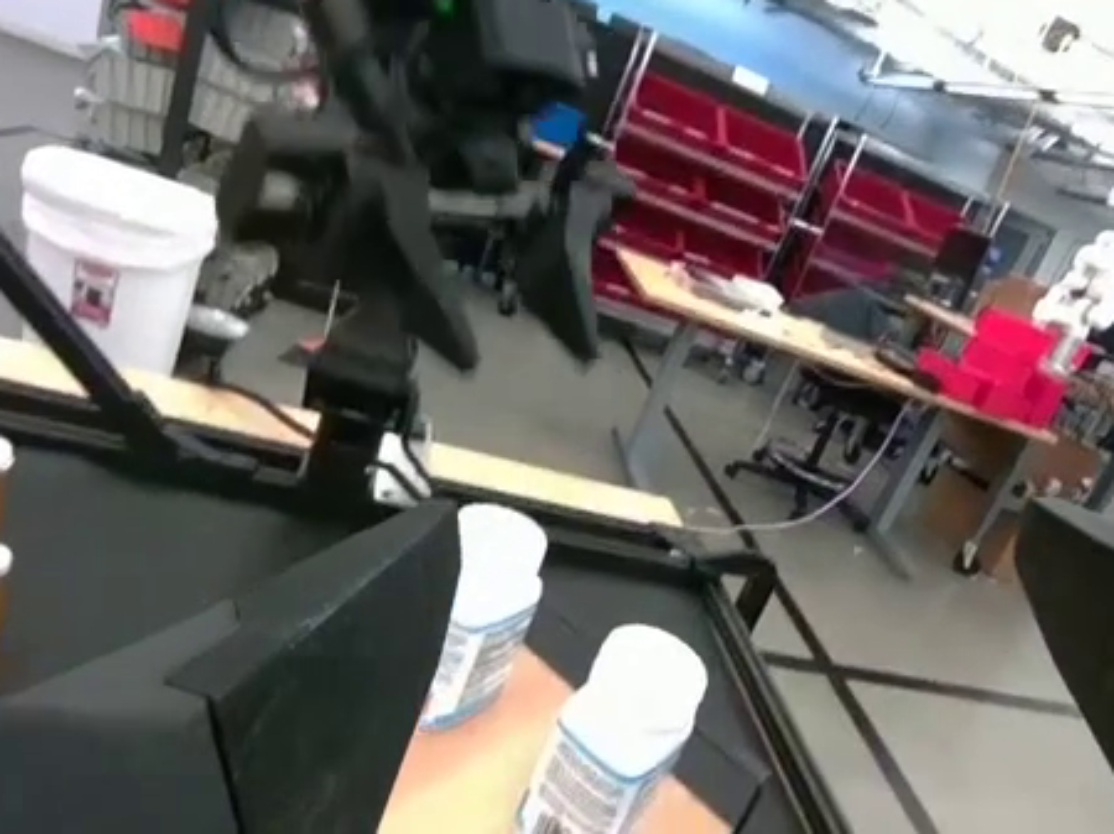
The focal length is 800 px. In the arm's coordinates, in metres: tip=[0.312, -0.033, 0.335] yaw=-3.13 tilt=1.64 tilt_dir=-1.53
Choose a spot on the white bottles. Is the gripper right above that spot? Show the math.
White bottles: pixel (483, 600)
Where the gripper would land: below the image
Error right in the image ≈ -0.033 m
Error up in the image ≈ 0.177 m
Image right, in the arm's axes = (cos(yaw), sin(yaw)) = (cos(-3.13), sin(-3.13)) = (-1.000, -0.012)
Image up, in the arm's axes = (-sin(yaw), cos(yaw)) = (0.012, -1.000)
Move = error right × image right + error up × image up = -0.033 × (-1.000, -0.012) + 0.177 × (0.012, -1.000) = (0.035, -0.177) m
Target = tip + move = (0.312, -0.033) + (0.035, -0.177) = (0.347, -0.210) m
Distance to move = √(0.035² + (-0.177)²) = 0.180 m
Lined up (within 0.02 m)? 0.180 ≥ 0.02, so no
